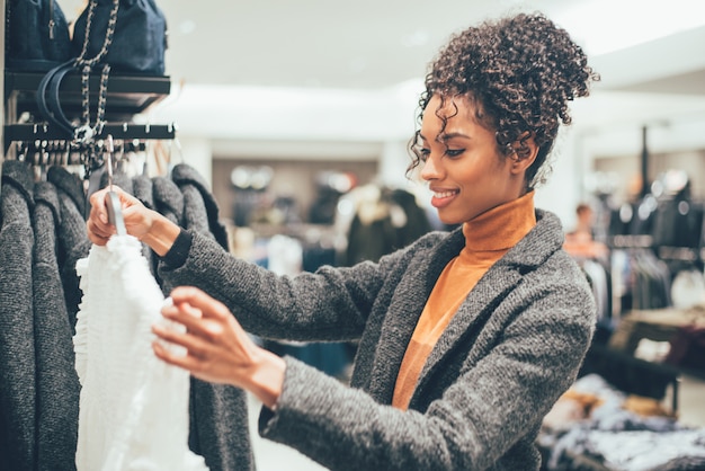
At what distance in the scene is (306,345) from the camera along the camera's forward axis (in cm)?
547

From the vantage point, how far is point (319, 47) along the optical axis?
5.14 m

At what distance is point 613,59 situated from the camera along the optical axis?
4.64 metres

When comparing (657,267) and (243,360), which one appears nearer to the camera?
(243,360)

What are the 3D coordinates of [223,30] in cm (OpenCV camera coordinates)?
(-83, -132, 454)

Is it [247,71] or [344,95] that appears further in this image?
[344,95]

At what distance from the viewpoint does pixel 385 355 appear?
1274mm

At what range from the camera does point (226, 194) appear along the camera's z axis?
43.1ft

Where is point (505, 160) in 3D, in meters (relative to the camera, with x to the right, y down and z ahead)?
(0.26, -0.13, 1.21)

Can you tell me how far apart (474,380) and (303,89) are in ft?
24.5

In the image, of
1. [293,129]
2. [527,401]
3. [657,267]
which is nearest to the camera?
[527,401]

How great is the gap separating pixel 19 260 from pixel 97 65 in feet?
1.42

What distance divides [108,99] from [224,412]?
0.73 m

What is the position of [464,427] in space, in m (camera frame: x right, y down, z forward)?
(0.14, 0.24, 0.90)

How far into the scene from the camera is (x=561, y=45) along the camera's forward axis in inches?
48.3

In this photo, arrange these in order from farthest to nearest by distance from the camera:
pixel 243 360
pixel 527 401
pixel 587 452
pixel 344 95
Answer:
pixel 344 95
pixel 587 452
pixel 527 401
pixel 243 360

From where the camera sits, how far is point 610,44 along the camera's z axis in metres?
4.43

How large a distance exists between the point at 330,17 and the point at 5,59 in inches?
121

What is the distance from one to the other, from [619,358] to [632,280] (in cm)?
218

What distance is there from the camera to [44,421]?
116 centimetres

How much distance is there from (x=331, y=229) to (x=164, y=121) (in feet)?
11.9

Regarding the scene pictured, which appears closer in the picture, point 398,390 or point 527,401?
point 527,401

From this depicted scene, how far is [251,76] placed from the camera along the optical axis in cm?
624
